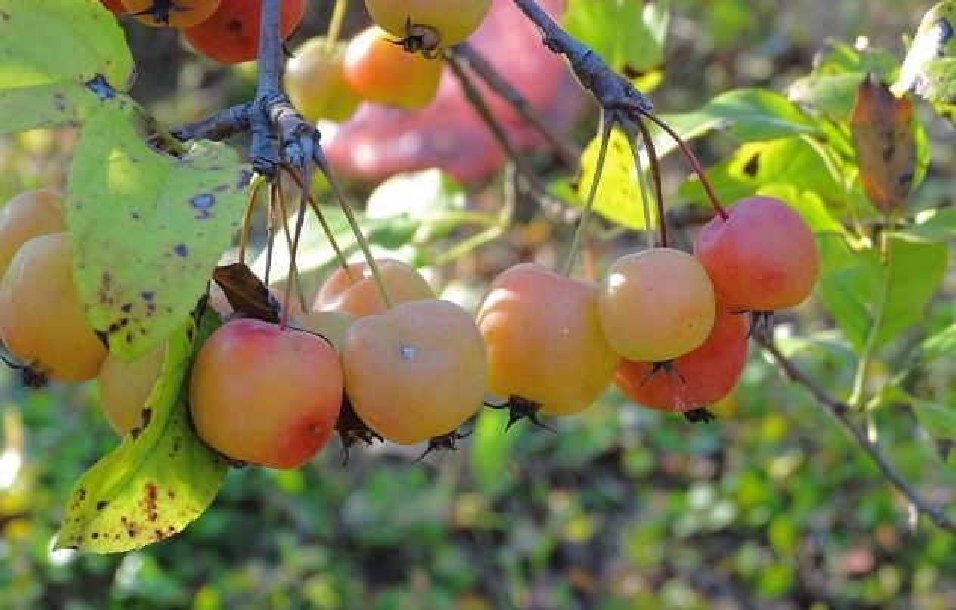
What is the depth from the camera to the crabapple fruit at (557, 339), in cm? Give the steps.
Edge pixels: (546, 268), (546, 414)
True size parallel to the image plane ≈ 2.7 cm
Size in the image = 414 - 268 = 146 px
Focal length ≈ 2620 px
Depth = focal length * true size / size in the image = 2620 * 2.7 / 146 = 48.5 cm
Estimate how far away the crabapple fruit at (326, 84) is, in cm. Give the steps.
Edge pixels: (319, 36), (319, 120)
True size parallel to the image plane ≈ 2.1 cm
Size in the image = 120 - 36 = 84 px
Depth = focal length * true size / size in the image = 2620 * 2.1 / 84 = 65.5 cm
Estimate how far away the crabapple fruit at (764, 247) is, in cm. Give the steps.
Edge pixels: (694, 254), (818, 254)
True size parallel to the image plane ≈ 2.3 cm
Size in the image = 818 - 694 = 124 px
Depth = focal length * true size / size in the image = 2620 * 2.3 / 124 = 48.6 cm
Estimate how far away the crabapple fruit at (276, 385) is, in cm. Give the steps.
Edge pixels: (188, 394), (343, 394)
True size parallel to the image plane ≈ 2.7 cm
Size in the image = 343 - 188 = 155 px
Depth = focal length * true size / size in the image = 2620 * 2.7 / 155 = 45.6 cm
